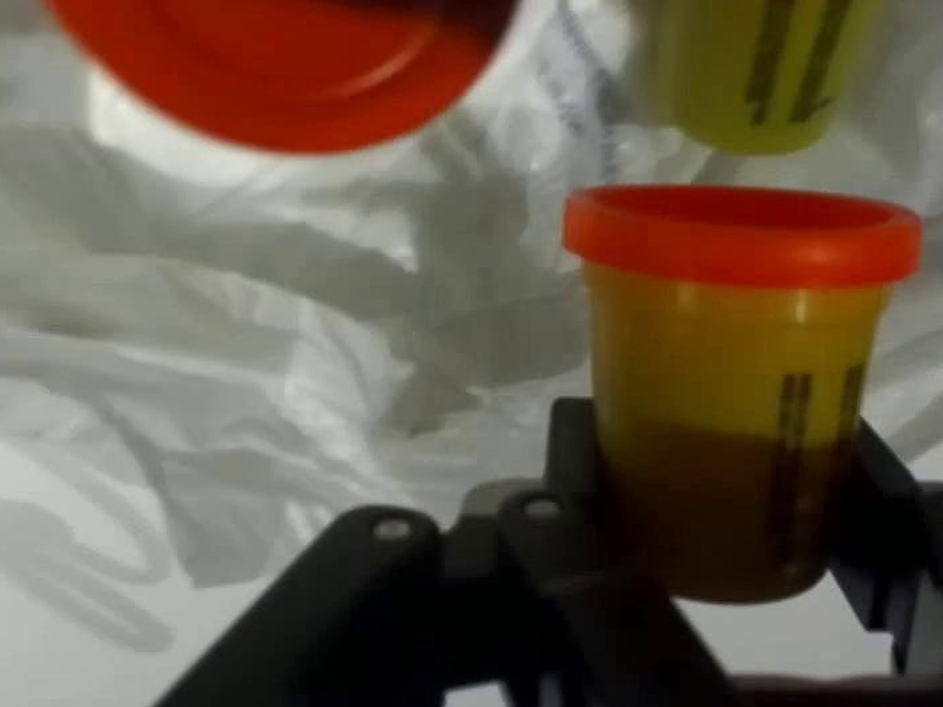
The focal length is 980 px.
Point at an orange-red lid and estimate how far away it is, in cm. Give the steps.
Pixel: (743, 257)
Edge pixels: (565, 226), (921, 248)
Apparent size = sqrt((921 - 565)^2 + (248 - 226)^2) = 357 px
Actual size: about 4.5 cm
Depth = focal length * actual size / apparent size = 980 * 4.5 / 357 = 12.4 cm
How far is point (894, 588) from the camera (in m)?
0.134
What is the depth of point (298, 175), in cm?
20.9
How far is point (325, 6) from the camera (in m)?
0.083
